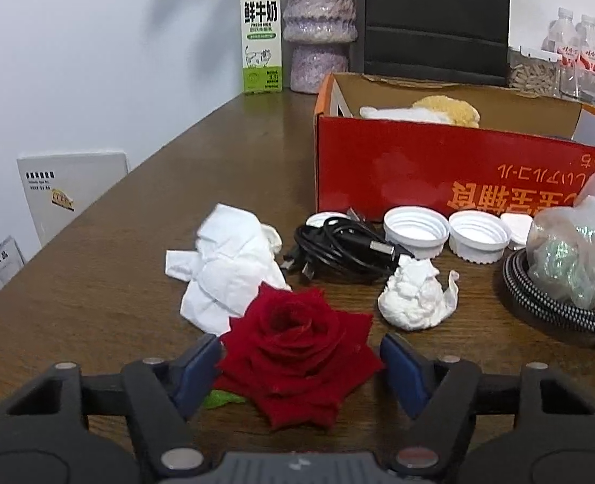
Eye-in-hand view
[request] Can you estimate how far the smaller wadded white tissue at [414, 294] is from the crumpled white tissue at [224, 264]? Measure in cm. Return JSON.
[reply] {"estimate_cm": 8.6}
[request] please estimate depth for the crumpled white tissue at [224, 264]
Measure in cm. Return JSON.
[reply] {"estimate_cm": 16.9}
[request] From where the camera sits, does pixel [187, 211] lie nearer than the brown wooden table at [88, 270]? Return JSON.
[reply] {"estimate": false}
